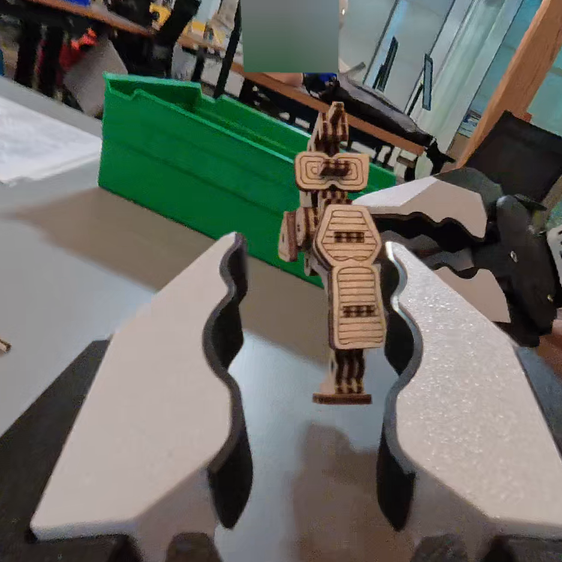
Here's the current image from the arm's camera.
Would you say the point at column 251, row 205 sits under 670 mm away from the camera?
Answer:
Yes.
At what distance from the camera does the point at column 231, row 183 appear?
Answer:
Around 447 mm.
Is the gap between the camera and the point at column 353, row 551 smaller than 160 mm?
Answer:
No.
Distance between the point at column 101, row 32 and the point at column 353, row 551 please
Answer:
About 3400 mm, straight-line.
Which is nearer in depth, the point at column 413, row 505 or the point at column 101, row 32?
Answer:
Looks like the point at column 413, row 505.
